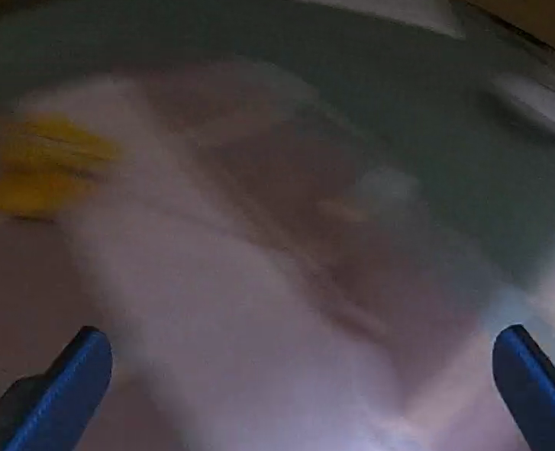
The scene depth at point [24, 93] is 578 mm.
From the viewpoint of this photo, point [508, 217] is 531 mm away.
Of the pair point [479, 153] and point [211, 281], the one farther out is point [479, 153].
The photo places the yellow scrap at pixel [45, 167] at a depth of 426 mm.
The camera is separated from point [307, 198] by 499 mm.
A straight line from the yellow scrap at pixel [45, 167] to point [479, 153] would be 561 mm long.
